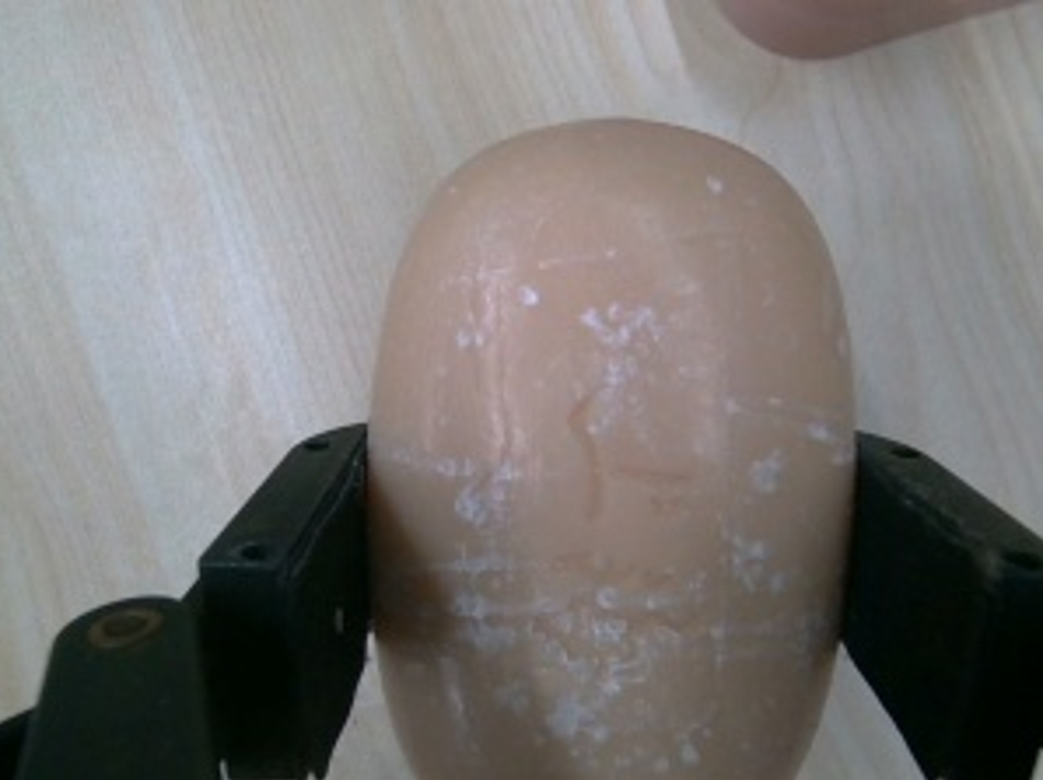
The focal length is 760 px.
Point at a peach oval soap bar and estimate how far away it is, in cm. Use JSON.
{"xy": [614, 428], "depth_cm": 6.8}
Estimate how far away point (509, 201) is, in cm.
7.4
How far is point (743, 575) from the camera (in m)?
0.071
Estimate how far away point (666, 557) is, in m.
0.069
